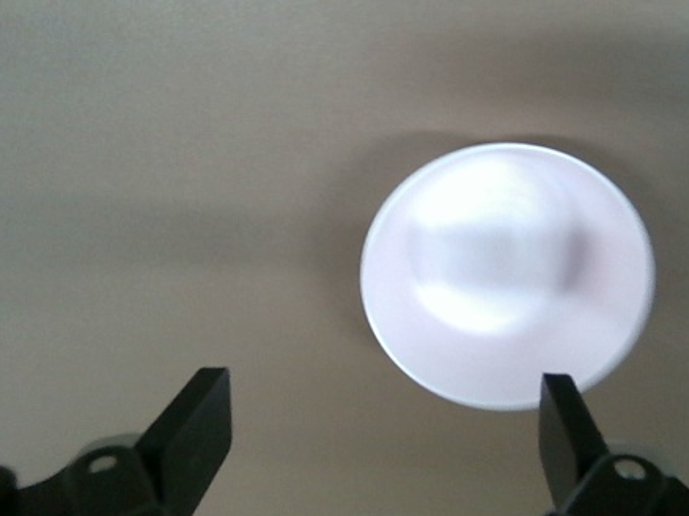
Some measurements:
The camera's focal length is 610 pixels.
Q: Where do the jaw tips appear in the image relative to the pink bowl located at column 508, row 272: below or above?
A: The jaw tips appear below the pink bowl located at column 508, row 272 in the image.
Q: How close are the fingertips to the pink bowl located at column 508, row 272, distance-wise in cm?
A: 13.7 cm away.
